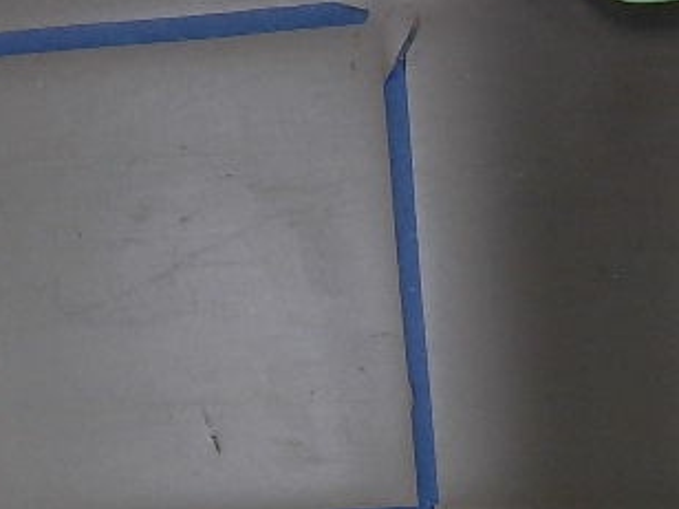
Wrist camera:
Tell me the distance from the camera to point column 406, row 263. 47.5 centimetres
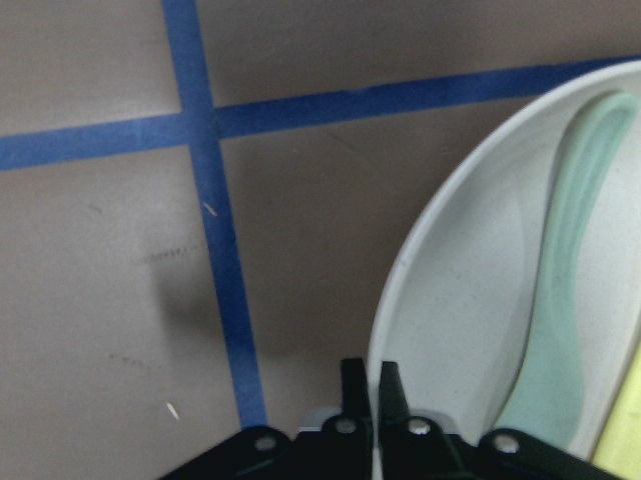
Tell me the distance from the camera to point column 623, row 356. 20.4 centimetres
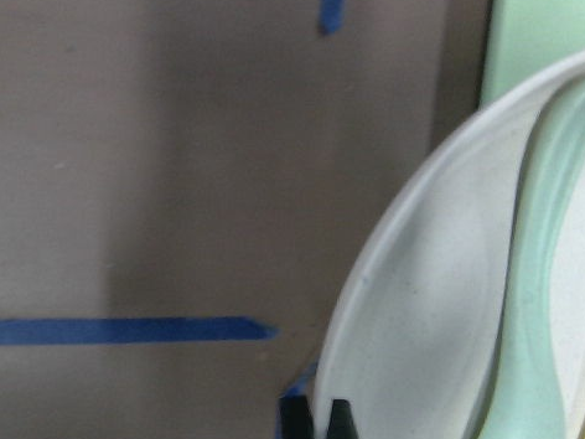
Tell me the distance from the camera to point column 226, row 308. 23.6 centimetres
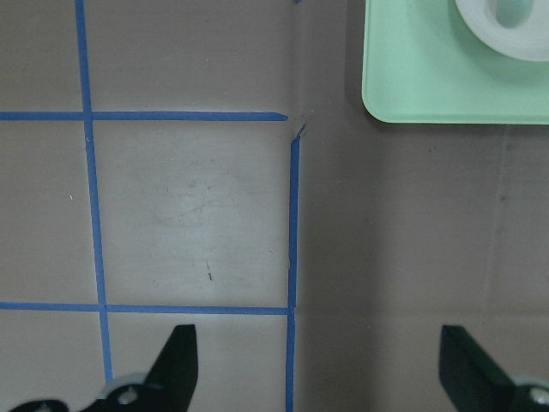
Tell me the distance from the camera to point column 266, row 87. 45.6 centimetres
